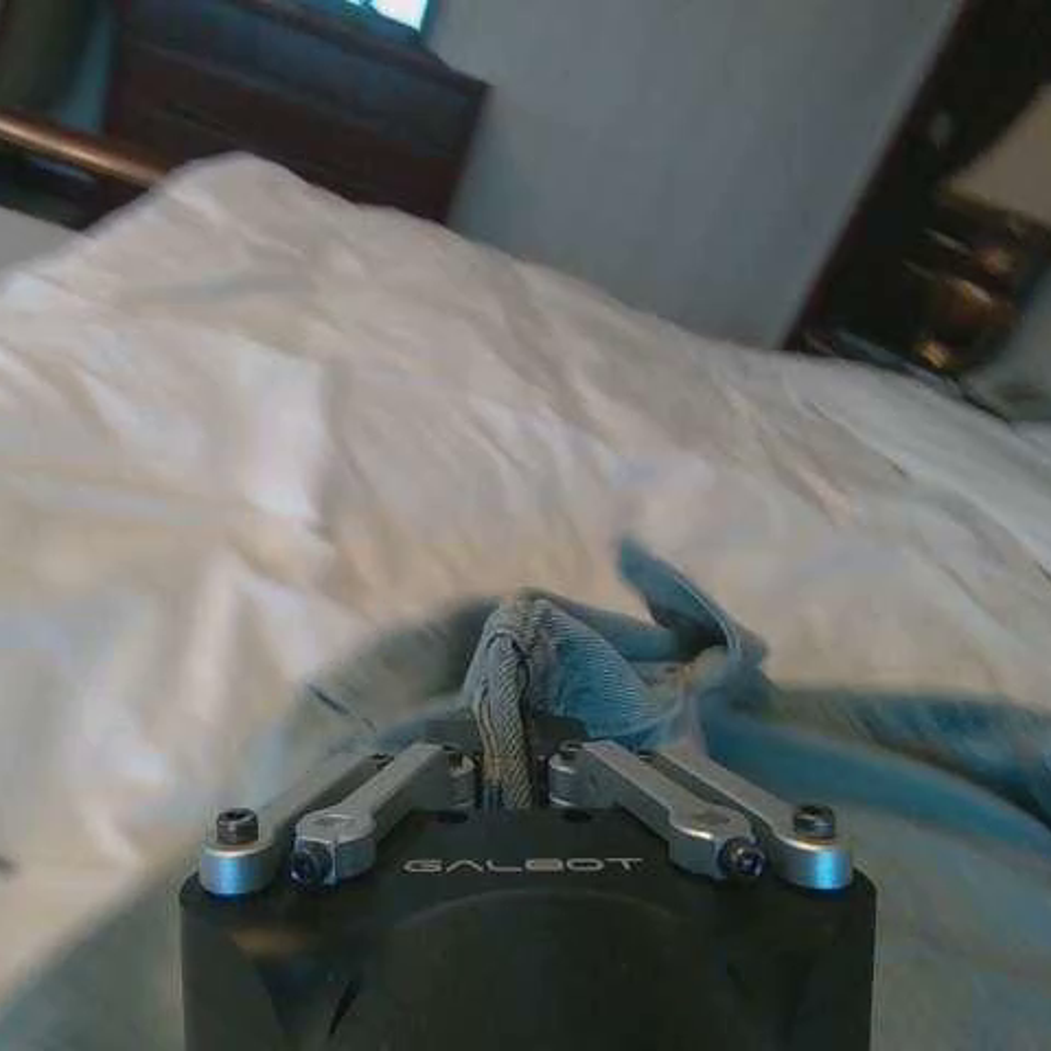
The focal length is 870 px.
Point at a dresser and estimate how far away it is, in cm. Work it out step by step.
Position in the image: (287, 82)
Endpoints: (117, 53), (471, 134)
Size in the image = √((471 - 117)² + (134 - 53)²) = 363 px
Actual size ≈ 109.8 cm
Depth = focal length × actual size / size in the image = 870 × 109.8 / 363 = 263.2 cm
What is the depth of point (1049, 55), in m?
2.859
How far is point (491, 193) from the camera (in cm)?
329.4
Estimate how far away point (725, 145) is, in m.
3.270
